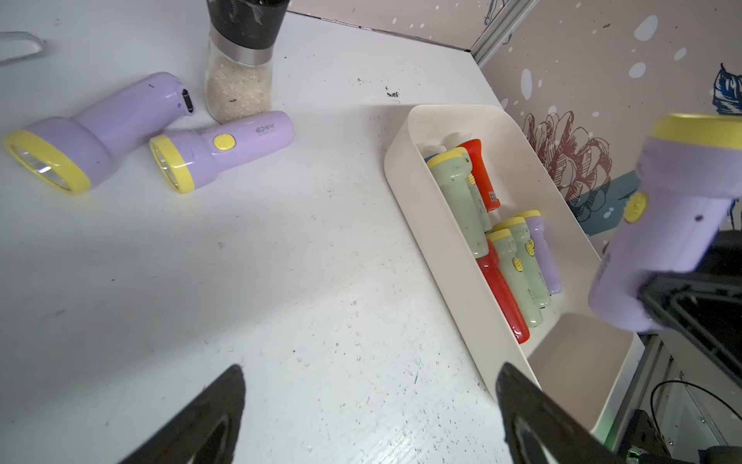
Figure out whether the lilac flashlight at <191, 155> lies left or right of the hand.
left
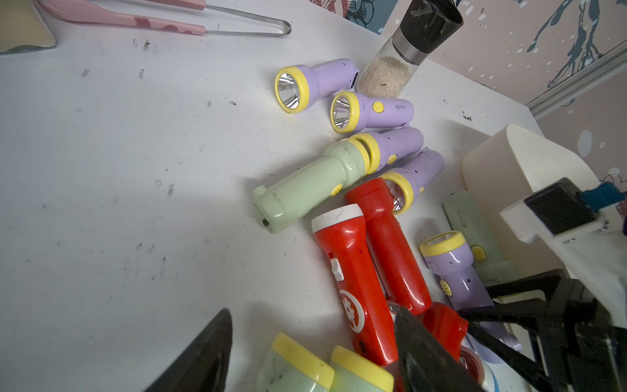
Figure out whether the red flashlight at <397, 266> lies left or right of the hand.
right
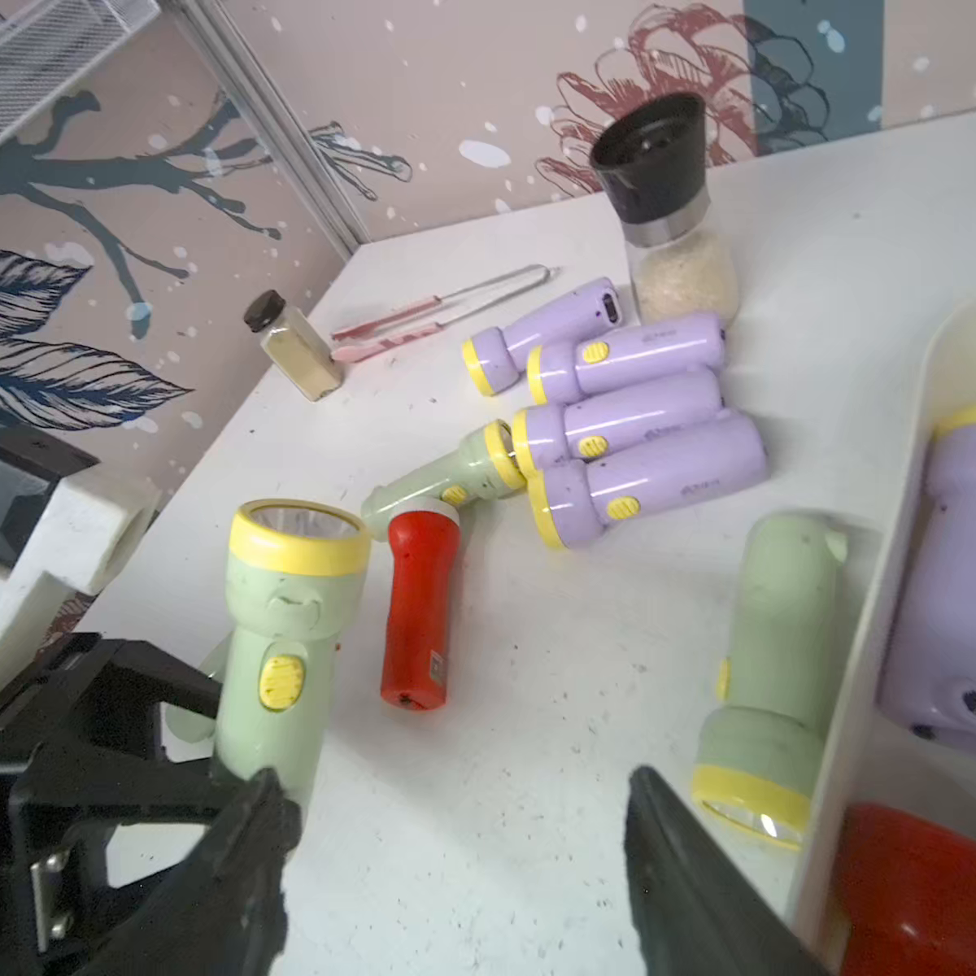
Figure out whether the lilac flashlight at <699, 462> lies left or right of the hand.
right
